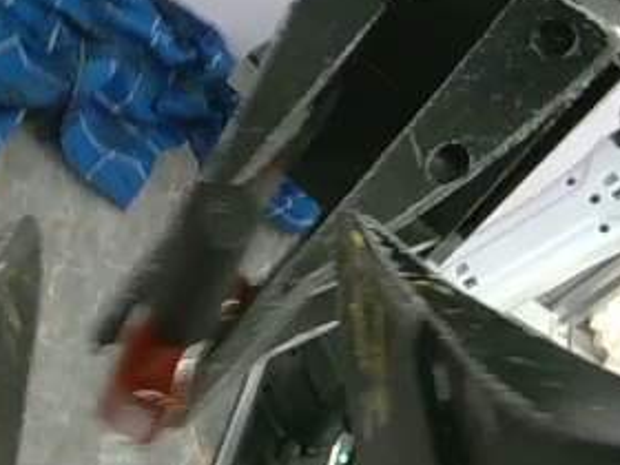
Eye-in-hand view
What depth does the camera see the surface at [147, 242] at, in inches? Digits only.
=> 28.7
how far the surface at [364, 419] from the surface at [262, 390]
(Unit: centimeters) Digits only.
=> 56.9
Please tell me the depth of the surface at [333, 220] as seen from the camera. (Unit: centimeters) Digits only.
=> 18.7
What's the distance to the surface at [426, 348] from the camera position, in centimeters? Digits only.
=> 9.7
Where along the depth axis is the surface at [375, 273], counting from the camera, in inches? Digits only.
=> 4.8
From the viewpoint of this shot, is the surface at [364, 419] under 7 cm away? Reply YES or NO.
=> NO
